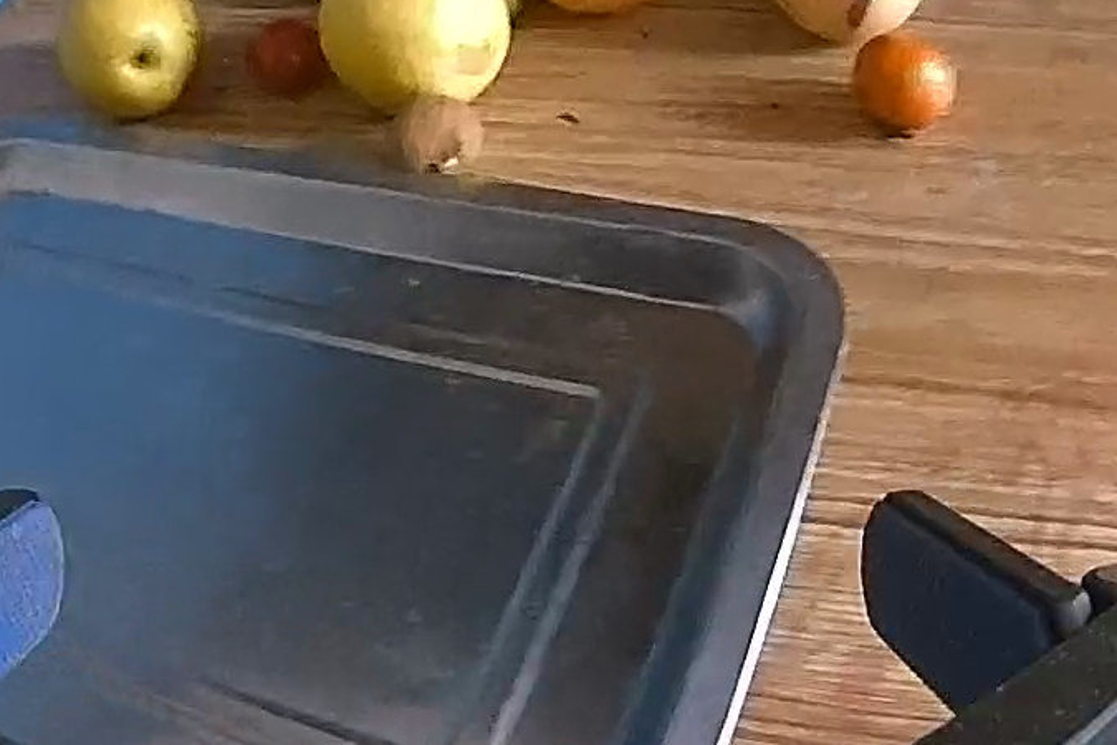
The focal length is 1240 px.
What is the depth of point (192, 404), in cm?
32.0
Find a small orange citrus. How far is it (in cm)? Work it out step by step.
Pixel: (904, 83)
Opposite edges: (880, 37), (926, 129)
Size in pixels = sqrt((926 - 880)^2 + (129 - 37)^2) = 103 px
Actual size ≈ 2.9 cm
Depth = focal length * actual size / size in pixels = 1240 * 2.9 / 103 = 34.9 cm
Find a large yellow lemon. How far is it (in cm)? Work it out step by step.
Pixel: (416, 24)
Opposite edges: (318, 37), (510, 5)
Size in pixels = sqrt((510 - 318)^2 + (37 - 5)^2) = 195 px
Actual size ≈ 6.1 cm
Depth = focal length * actual size / size in pixels = 1240 * 6.1 / 195 = 38.8 cm
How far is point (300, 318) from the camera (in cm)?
33.6
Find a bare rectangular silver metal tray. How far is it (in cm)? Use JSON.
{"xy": [778, 388], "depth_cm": 27.4}
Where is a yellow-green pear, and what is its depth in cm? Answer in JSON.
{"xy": [128, 42], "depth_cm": 39.4}
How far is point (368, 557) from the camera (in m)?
0.27
